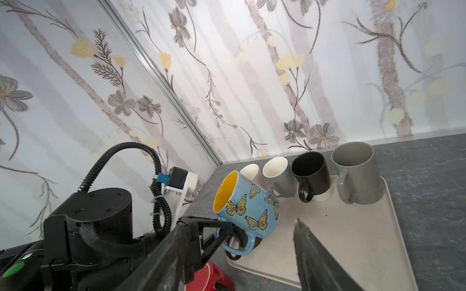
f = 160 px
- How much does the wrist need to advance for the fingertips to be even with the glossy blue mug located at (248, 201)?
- 15.4 cm
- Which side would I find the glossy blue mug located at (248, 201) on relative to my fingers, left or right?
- right
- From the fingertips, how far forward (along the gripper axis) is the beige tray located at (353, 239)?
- 15.8 cm
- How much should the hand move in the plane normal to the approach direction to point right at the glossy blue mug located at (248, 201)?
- right 1.8 cm and down 13.3 cm
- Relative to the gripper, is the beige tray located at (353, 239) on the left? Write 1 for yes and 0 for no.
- 0
